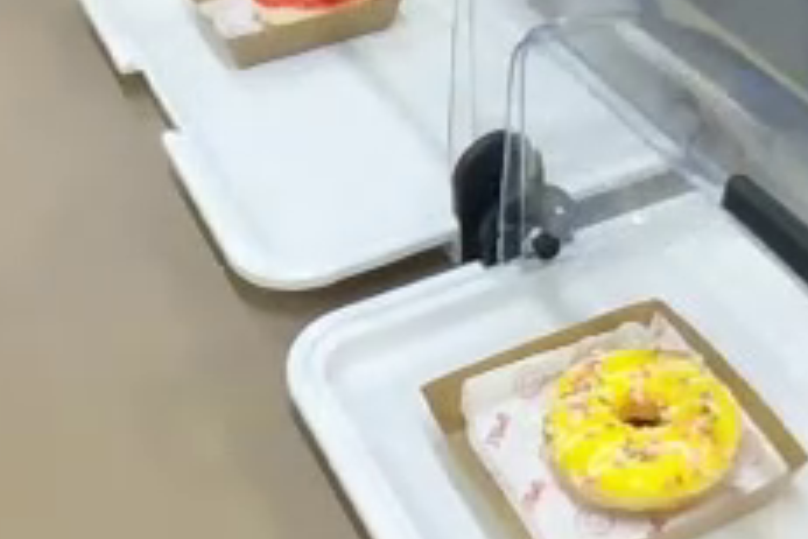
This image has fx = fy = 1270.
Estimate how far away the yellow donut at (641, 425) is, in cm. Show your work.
Actual size ≈ 9.2 cm
Opposite edges: (547, 432), (739, 432)
Apparent size = 739 − 547 = 192 px
Depth = focal length × actual size ÷ apparent size = 1270 × 9.2 ÷ 192 = 60.9 cm
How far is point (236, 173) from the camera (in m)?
0.80
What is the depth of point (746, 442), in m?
0.58
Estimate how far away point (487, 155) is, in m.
0.68
